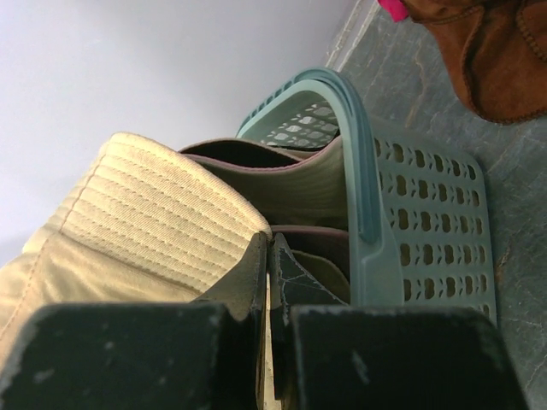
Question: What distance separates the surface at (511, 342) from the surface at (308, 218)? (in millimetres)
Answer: 194 millimetres

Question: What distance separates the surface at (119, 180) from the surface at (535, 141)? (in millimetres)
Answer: 293 millimetres

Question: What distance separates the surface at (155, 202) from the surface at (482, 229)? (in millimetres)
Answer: 246 millimetres

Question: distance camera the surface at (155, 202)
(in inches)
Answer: 6.6 inches

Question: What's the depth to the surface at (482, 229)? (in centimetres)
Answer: 26.3 centimetres

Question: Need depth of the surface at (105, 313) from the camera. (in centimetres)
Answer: 3.4 centimetres

